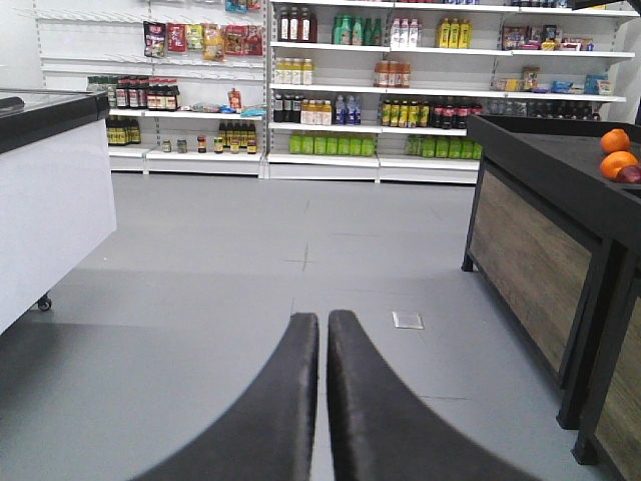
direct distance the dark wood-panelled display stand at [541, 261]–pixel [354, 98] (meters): 2.6
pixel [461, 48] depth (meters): 3.8
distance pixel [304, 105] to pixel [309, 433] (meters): 3.9
